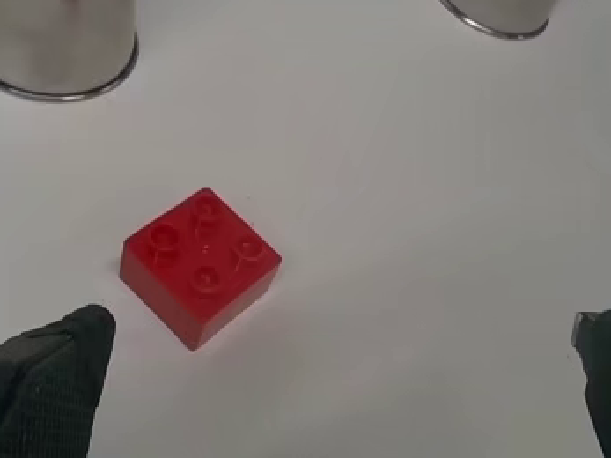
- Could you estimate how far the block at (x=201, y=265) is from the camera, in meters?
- About 0.183 meters.
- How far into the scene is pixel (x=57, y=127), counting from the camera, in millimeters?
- About 217 millimeters.
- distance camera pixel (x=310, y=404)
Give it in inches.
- 7.4 inches or so.
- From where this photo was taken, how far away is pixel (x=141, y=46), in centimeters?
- About 24.6 centimeters from the camera.
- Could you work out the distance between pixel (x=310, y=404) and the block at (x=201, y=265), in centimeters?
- Approximately 4.8 centimeters.
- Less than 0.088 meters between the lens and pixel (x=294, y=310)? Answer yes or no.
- no
